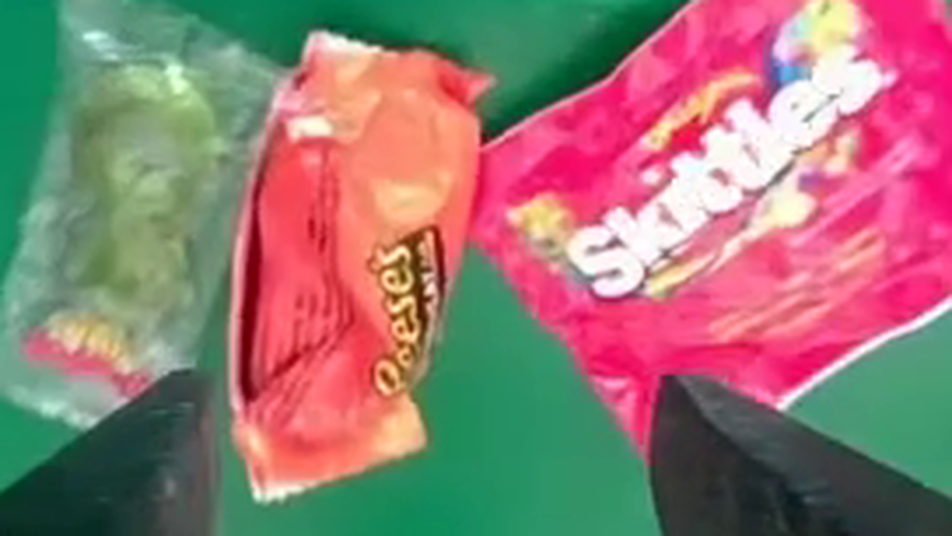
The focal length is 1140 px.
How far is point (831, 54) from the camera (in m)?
0.181
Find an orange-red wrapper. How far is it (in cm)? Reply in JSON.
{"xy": [358, 197], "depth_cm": 18.3}
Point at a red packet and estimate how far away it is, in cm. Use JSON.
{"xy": [750, 208], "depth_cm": 19.0}
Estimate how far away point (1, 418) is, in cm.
22.0
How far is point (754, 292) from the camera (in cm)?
19.8
